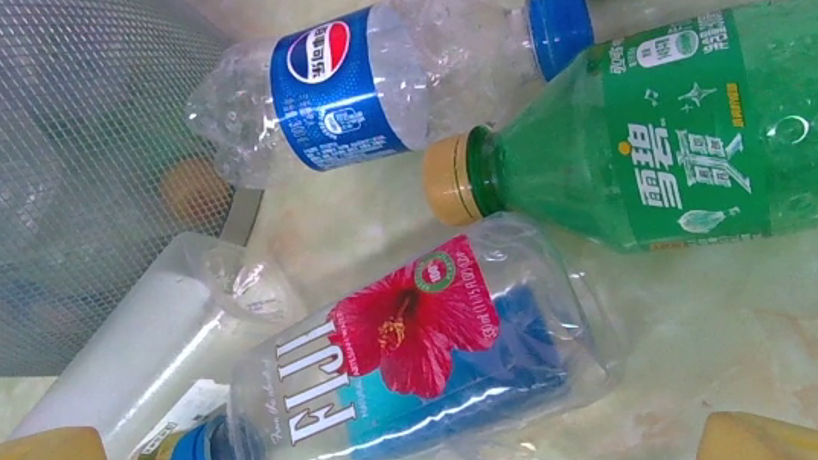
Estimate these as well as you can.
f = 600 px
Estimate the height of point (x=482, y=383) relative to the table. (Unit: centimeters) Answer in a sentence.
Point (x=482, y=383) is 4.9 centimetres above the table.

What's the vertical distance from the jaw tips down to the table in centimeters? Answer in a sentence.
To bring its tips level with the table, the hand must descend 11.5 centimetres.

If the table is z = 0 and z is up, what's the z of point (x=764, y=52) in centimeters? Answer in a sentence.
Relative to the table, the height of point (x=764, y=52) is 5.9 centimetres.

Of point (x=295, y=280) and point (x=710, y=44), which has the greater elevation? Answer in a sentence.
The one that's higher is point (x=710, y=44).

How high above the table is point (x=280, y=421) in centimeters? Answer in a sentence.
Relative to the table, the height of point (x=280, y=421) is 5.4 centimetres.

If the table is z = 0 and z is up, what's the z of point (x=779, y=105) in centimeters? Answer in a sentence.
Measured up from the table, point (x=779, y=105) is at 5.9 centimetres.

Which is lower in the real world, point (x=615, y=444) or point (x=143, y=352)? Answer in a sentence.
The one that's lower is point (x=615, y=444).

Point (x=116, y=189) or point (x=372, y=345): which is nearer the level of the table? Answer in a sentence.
The one that's lower is point (x=372, y=345).

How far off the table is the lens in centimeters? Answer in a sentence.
The camera is 20.1 centimetres above the table.

